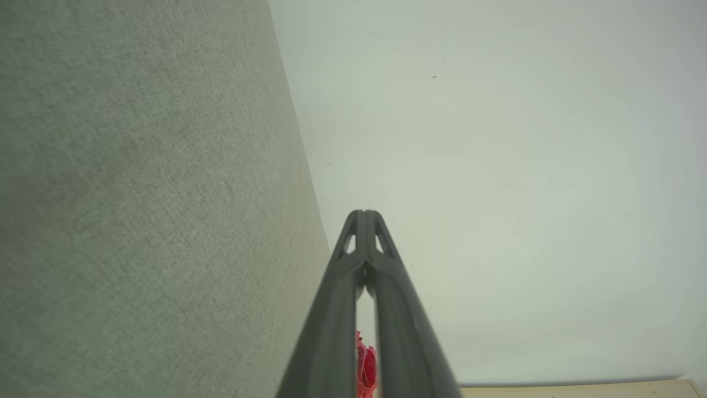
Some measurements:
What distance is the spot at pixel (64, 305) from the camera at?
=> ~10.9 cm
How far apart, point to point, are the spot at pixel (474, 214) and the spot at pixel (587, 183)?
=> ~23.0 cm
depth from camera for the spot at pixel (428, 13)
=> ~42.8 cm
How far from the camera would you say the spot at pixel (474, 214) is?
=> ~60.7 cm
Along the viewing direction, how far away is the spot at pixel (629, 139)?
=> ~48.0 cm
